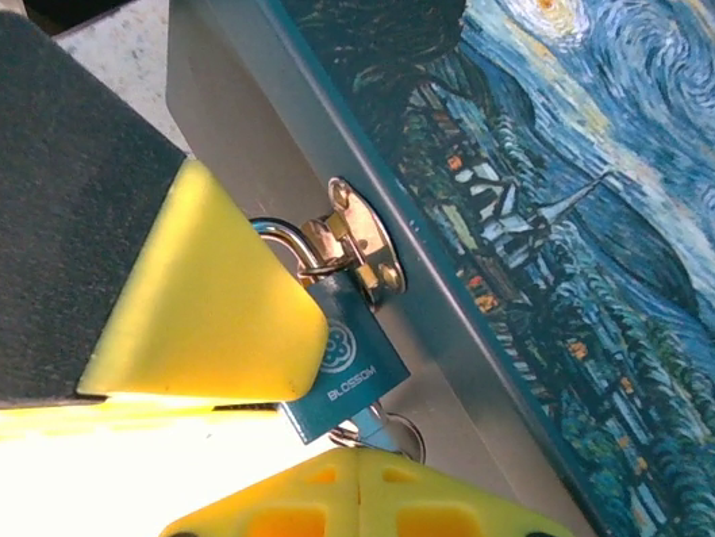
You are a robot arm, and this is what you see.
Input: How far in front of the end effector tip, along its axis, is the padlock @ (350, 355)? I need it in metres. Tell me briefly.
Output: 0.012 m from the fingertips.
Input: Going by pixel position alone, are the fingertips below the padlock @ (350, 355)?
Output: Yes.
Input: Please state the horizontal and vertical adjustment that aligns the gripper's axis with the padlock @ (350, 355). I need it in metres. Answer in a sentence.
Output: The move is 0.002 m to the left and 0.017 m up.
